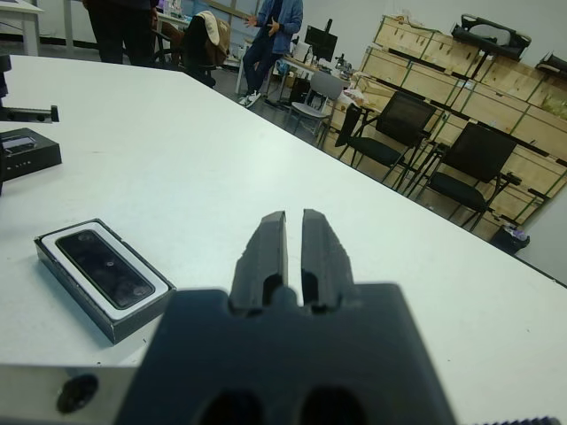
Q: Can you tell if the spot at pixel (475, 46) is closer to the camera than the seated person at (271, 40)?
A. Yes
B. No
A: A. Yes
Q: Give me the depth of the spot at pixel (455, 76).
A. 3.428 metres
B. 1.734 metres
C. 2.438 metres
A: C. 2.438 metres
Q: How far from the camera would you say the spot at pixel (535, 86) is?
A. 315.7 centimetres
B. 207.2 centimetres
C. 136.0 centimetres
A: B. 207.2 centimetres
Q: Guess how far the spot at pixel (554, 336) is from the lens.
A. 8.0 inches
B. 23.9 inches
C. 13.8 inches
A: C. 13.8 inches
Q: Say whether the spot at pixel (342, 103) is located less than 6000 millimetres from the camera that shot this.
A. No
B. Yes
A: B. Yes
